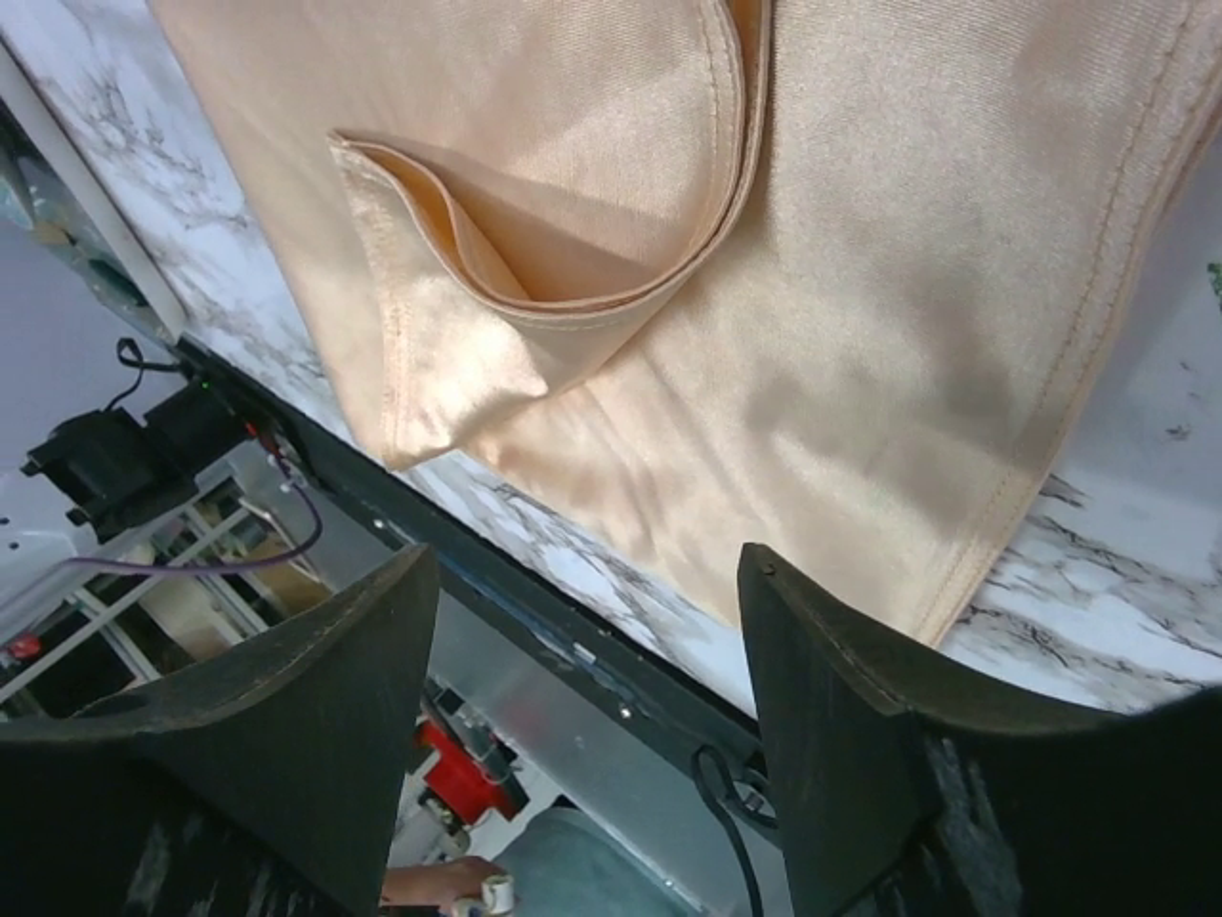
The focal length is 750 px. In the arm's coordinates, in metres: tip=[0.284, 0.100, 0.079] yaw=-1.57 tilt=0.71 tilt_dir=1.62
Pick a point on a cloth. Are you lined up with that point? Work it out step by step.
Cloth: pixel (736, 272)
Where the gripper would land if lowered straight down: (765, 379)
Gap right in the image: about -0.011 m
Gap up in the image: about 0.027 m
Image right, in the arm's axes = (cos(yaw), sin(yaw)) = (cos(-1.57), sin(-1.57)) = (0.001, -1.000)
Image up, in the arm's axes = (-sin(yaw), cos(yaw)) = (1.000, 0.001)
Move = gap right * image right + gap up * image up = -0.011 * (0.001, -1.000) + 0.027 * (1.000, 0.001) = (0.027, 0.011) m
Goal = tip + move = (0.284, 0.100) + (0.027, 0.011) = (0.311, 0.111) m
Distance to move = sqrt(0.027^2 + 0.011^2) = 0.029 m
Lined up (within 0.02 m)? 0.029 >= 0.02, so no
